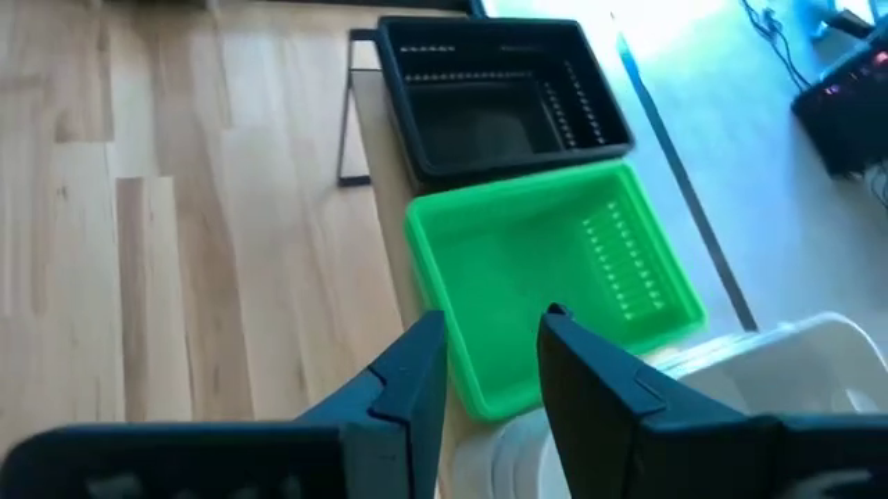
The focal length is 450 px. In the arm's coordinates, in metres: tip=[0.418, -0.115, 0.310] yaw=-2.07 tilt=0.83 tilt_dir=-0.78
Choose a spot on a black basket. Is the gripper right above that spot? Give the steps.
Black basket: at (507, 110)
Where the gripper would land: (356, 418)
Gap right in the image ≈ 0.082 m
Gap up in the image ≈ 0.222 m
Image right, in the arm's axes = (cos(yaw), sin(yaw)) = (cos(-2.07), sin(-2.07)) = (-0.479, -0.878)
Image up, in the arm's axes = (-sin(yaw), cos(yaw)) = (0.878, -0.479)
Move = gap right * image right + gap up * image up = 0.082 * (-0.479, -0.878) + 0.222 * (0.878, -0.479) = (0.156, -0.178) m
Goal = tip + move = (0.418, -0.115) + (0.156, -0.178) = (0.574, -0.293) m
Length of the move = sqrt(0.156^2 + (-0.178)^2) = 0.237 m
Lined up (within 0.02 m)? 0.237 >= 0.02, so no
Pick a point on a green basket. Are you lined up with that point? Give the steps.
Green basket: at (532, 241)
Where the gripper would land: (356, 418)
Gap right in the image ≈ 0.097 m
Gap up in the image ≈ 0.110 m
Image right, in the arm's axes = (cos(yaw), sin(yaw)) = (cos(-2.07), sin(-2.07)) = (-0.479, -0.878)
Image up, in the arm's axes = (-sin(yaw), cos(yaw)) = (0.878, -0.479)
Move = gap right * image right + gap up * image up = 0.097 * (-0.479, -0.878) + 0.110 * (0.878, -0.479) = (0.050, -0.138) m
Goal = tip + move = (0.418, -0.115) + (0.050, -0.138) = (0.468, -0.253) m
Length of the move = sqrt(0.050^2 + (-0.138)^2) = 0.147 m
Lined up (within 0.02 m)? 0.147 >= 0.02, so no
